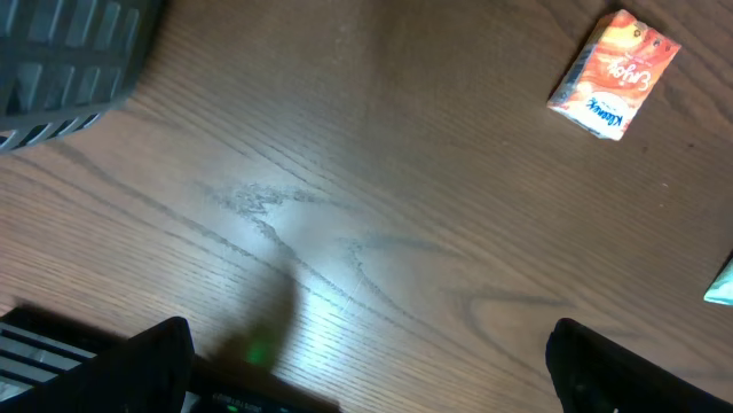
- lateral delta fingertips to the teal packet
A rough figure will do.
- Right by 318 mm
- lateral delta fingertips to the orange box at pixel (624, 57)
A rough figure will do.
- Right by 176 mm
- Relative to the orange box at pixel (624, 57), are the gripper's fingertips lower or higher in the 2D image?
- Lower
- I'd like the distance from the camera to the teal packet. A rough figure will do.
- 339 mm
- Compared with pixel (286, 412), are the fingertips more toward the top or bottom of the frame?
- Top
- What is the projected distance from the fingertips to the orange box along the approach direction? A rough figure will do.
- 202 mm
